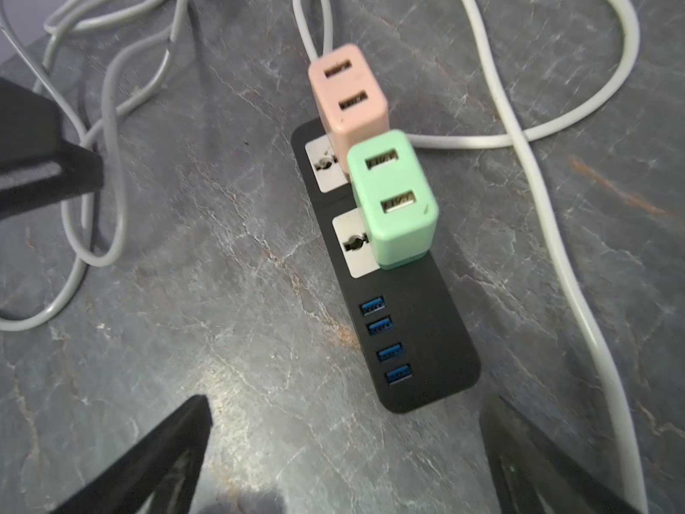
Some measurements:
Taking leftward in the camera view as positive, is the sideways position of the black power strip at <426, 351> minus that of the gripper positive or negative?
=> negative
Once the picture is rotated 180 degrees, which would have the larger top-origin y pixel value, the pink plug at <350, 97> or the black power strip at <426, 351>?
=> the pink plug
